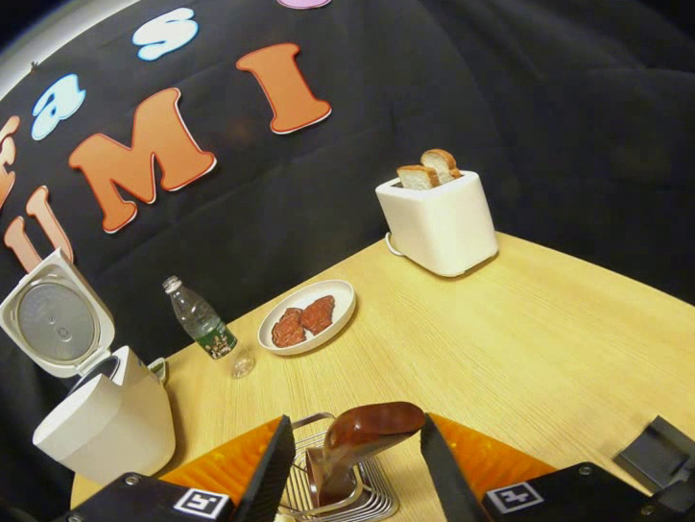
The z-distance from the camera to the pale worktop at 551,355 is 9.6 inches.
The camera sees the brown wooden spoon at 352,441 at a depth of 4.2 inches.
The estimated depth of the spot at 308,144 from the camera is 27.4 inches.
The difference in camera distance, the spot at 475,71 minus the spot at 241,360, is 8.2 inches.
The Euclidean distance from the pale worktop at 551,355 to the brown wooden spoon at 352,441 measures 9.7 inches.
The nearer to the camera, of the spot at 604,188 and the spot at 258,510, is the spot at 258,510.
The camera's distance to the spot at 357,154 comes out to 28.9 inches.
